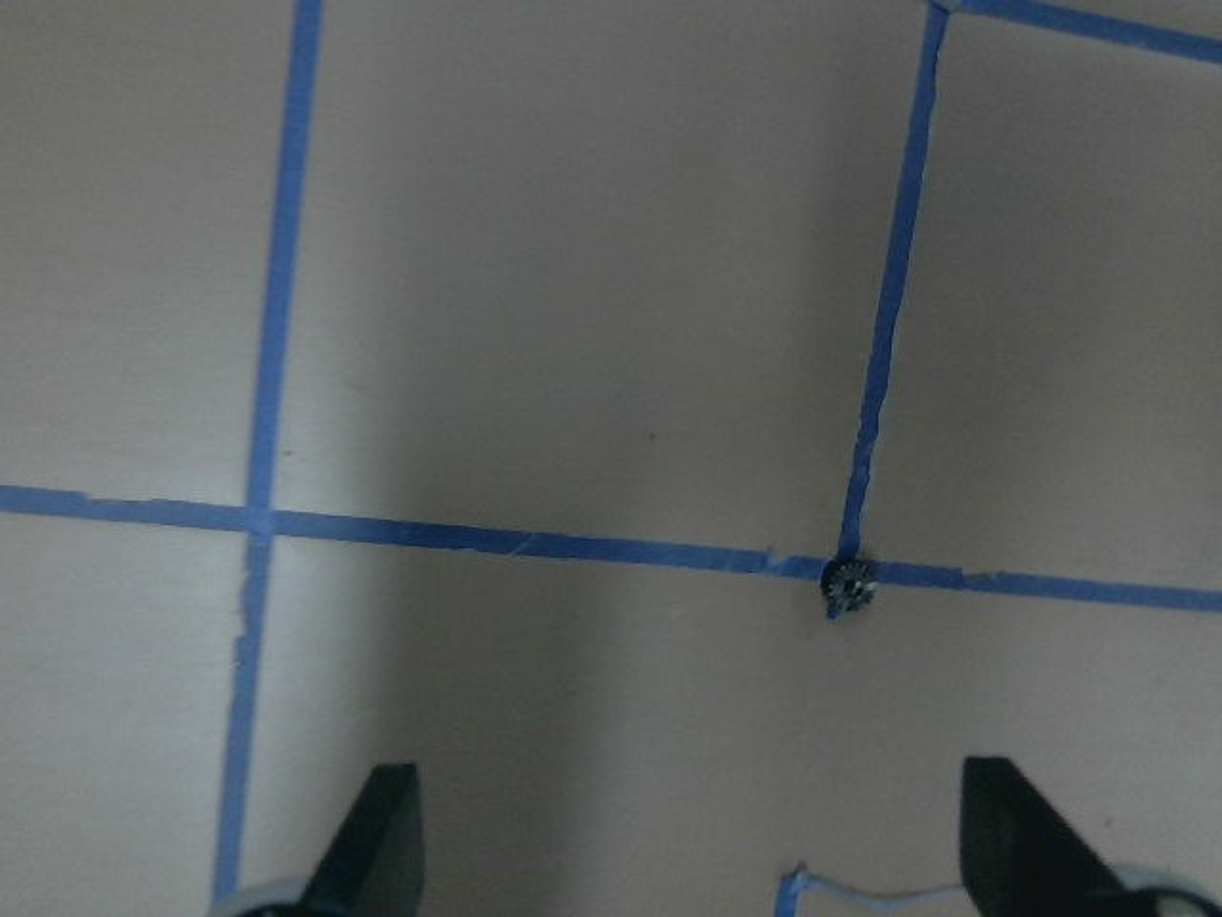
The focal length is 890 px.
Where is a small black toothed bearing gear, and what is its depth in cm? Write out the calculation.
Location: (850, 577)
Endpoints: (848, 558), (848, 612)
Size in the image = 612 - 558 = 54 px
True size ≈ 2.4 cm
Depth = focal length · true size / size in the image = 890 · 2.4 / 54 = 39.6 cm
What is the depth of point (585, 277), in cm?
35.5
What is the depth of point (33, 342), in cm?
33.0
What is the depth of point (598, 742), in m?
0.380
